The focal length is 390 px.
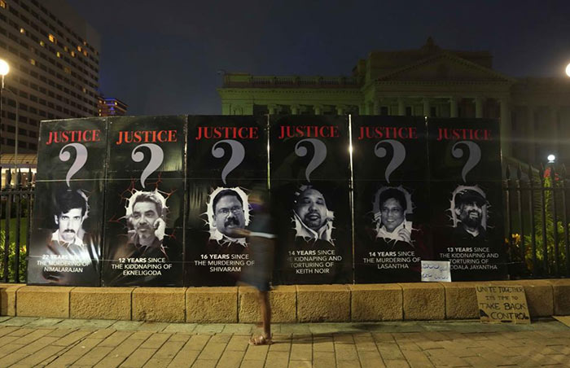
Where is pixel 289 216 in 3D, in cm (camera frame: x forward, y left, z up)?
(591, -7, -50)

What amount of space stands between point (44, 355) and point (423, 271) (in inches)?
200

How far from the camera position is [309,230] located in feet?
19.4

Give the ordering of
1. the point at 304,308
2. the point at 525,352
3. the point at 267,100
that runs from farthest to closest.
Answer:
1. the point at 267,100
2. the point at 304,308
3. the point at 525,352

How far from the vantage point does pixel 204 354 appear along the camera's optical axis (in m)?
4.50

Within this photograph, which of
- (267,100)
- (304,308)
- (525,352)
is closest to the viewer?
(525,352)

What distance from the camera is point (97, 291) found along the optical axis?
5629 mm

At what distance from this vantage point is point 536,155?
66500 mm

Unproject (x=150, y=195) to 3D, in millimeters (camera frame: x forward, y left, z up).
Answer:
(5941, 2044, -179)

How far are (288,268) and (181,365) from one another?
2097 millimetres

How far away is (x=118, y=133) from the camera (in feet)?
20.0

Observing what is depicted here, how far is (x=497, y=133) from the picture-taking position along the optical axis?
20.8ft

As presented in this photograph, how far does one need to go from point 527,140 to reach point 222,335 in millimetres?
74163

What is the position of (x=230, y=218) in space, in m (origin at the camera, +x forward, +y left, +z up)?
(5.88, 0.81, -0.52)

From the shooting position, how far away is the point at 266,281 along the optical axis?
4.66 m

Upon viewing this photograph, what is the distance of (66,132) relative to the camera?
20.4 feet

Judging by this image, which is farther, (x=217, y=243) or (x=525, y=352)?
(x=217, y=243)

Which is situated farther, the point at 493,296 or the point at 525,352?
the point at 493,296

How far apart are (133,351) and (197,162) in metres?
2.70

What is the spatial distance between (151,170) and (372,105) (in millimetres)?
59730

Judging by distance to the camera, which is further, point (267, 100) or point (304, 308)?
point (267, 100)

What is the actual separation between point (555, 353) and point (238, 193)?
14.6 ft

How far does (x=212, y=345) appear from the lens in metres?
4.74
